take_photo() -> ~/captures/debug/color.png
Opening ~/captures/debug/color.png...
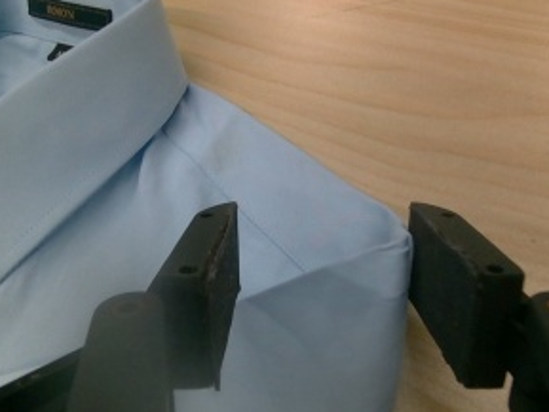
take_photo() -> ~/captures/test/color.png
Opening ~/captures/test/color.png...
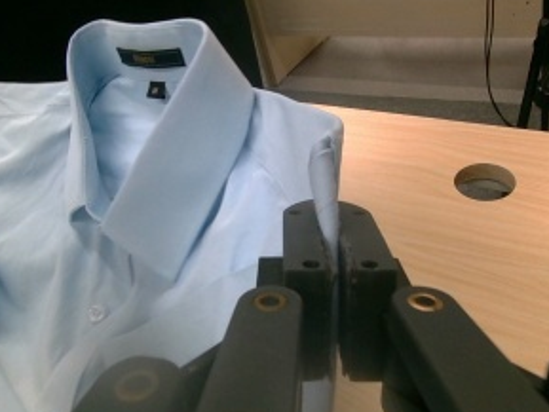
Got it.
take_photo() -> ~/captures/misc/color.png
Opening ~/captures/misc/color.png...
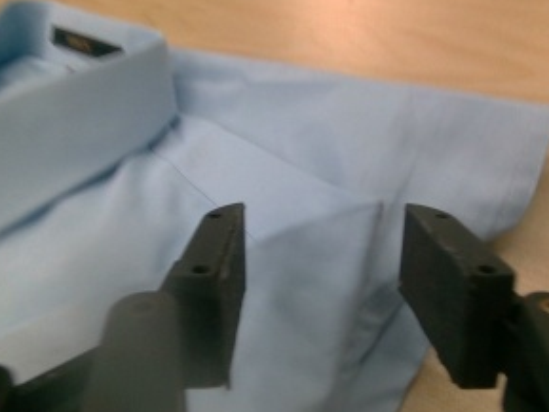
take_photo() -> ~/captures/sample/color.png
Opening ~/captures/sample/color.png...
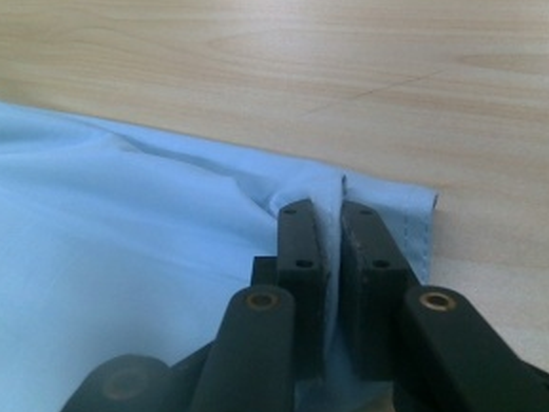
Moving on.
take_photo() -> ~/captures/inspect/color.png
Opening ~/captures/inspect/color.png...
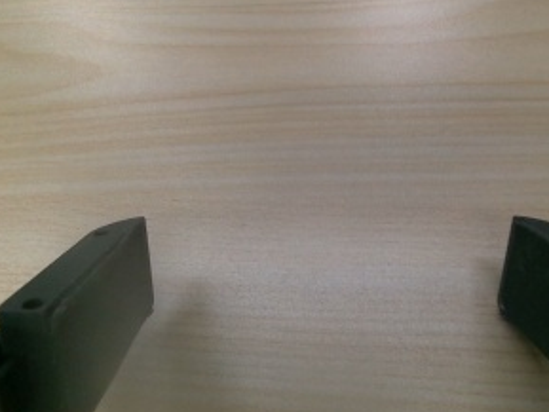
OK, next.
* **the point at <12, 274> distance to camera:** 11.8 cm
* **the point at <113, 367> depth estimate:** 7.5 cm
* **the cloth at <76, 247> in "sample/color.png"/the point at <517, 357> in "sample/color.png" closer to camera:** the point at <517, 357> in "sample/color.png"
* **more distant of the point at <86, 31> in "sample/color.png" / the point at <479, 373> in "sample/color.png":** the point at <86, 31> in "sample/color.png"
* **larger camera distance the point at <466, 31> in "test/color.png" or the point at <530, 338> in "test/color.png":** the point at <466, 31> in "test/color.png"
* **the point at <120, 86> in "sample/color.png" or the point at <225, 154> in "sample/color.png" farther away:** the point at <120, 86> in "sample/color.png"
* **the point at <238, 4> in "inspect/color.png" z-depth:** 16.0 cm
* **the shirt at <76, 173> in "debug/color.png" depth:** 16.0 cm
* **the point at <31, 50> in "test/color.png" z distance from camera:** 99.8 cm
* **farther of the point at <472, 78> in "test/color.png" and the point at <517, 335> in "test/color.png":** the point at <472, 78> in "test/color.png"
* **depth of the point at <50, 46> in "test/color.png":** 103.1 cm
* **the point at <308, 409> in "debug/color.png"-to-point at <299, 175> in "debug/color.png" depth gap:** 5.8 cm
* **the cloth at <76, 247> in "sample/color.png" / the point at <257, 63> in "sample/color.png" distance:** 9.4 cm
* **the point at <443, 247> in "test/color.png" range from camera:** 31.9 cm
